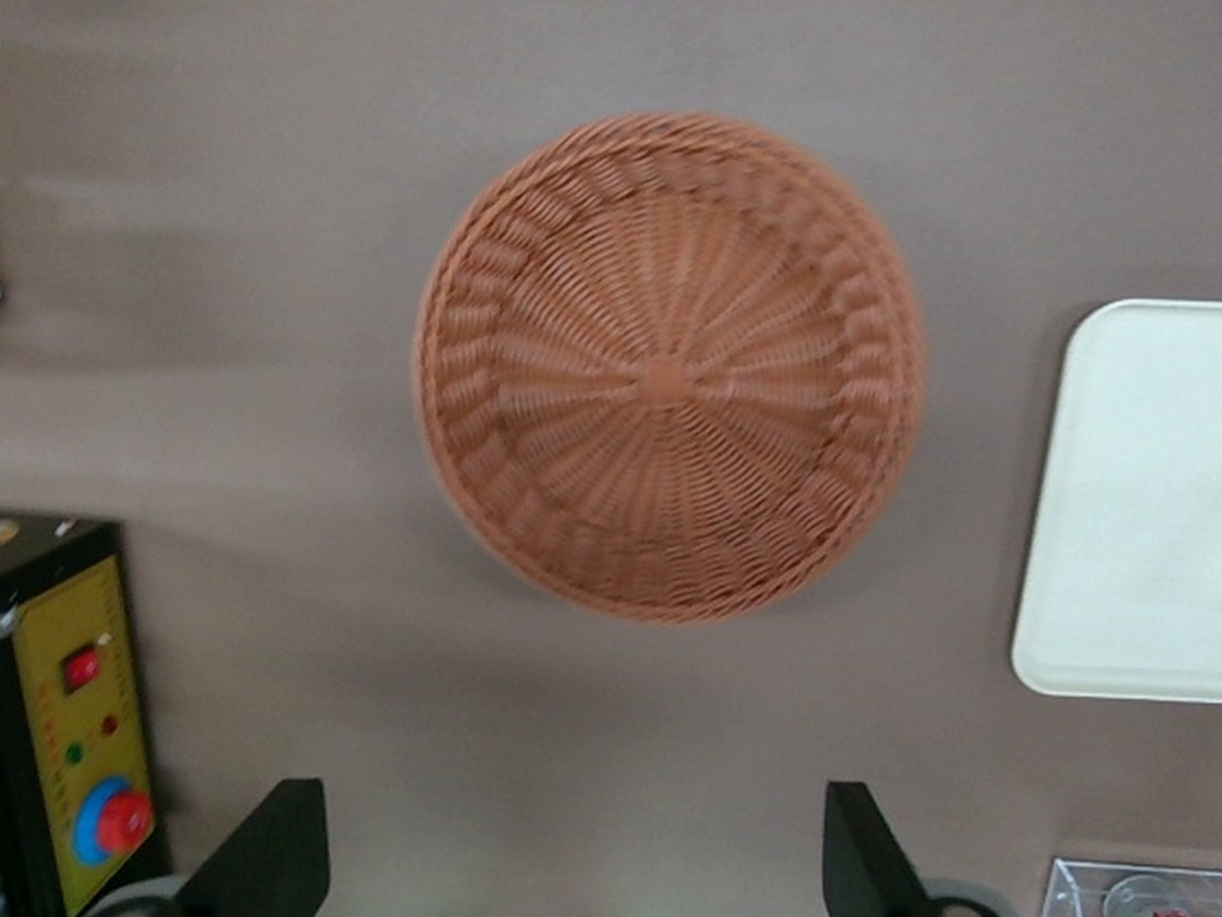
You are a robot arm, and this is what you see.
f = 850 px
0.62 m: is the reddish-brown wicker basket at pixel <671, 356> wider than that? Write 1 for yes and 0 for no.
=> 0
